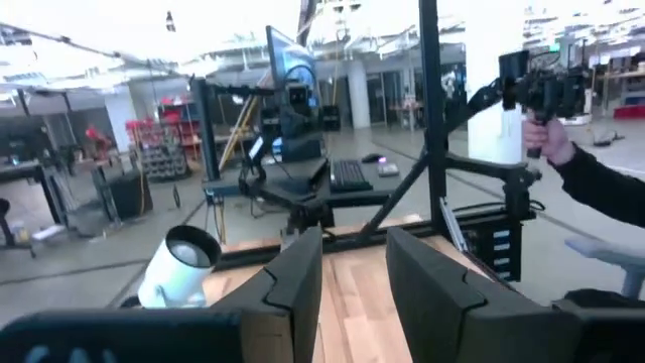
Distance (point (394, 294), point (560, 35)) (meters): 5.43
less depth (point (499, 267) vs point (560, 35)): point (499, 267)
nearer item, point (562, 14) vs point (26, 198): point (26, 198)
viewer distance to point (549, 137) (meters): 0.59
point (394, 294) range from camera (meters): 0.10
point (93, 75) depth estimate (meters): 4.35
estimated 3D distance, point (499, 267) to point (562, 14) (meters): 4.65
